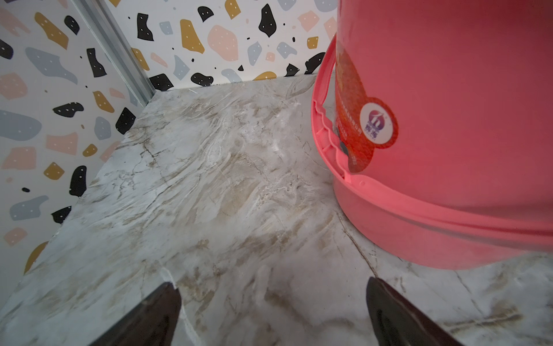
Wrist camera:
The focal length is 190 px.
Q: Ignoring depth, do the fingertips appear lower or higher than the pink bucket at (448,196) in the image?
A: Lower.
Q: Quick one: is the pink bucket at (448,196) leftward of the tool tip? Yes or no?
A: No
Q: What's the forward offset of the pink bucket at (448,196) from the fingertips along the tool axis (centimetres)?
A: 1.3 centimetres forward.
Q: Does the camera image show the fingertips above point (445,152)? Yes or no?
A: No.
